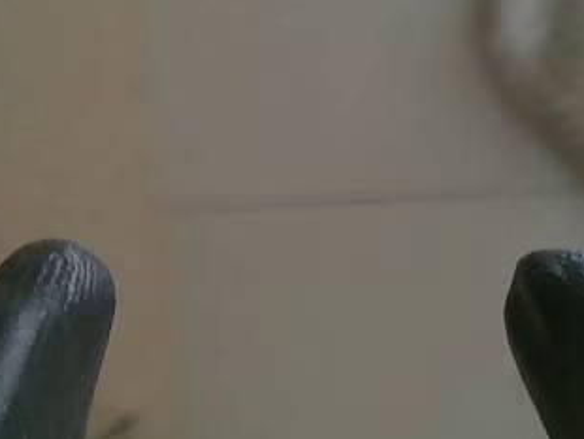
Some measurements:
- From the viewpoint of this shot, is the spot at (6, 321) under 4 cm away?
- no
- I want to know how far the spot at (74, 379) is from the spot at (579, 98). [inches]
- 11.3 in
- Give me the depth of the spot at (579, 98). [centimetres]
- 32.0 cm
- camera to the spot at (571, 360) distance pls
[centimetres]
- 8.5 cm
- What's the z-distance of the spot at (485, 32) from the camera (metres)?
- 0.335 m
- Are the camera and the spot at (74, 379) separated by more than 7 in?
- no
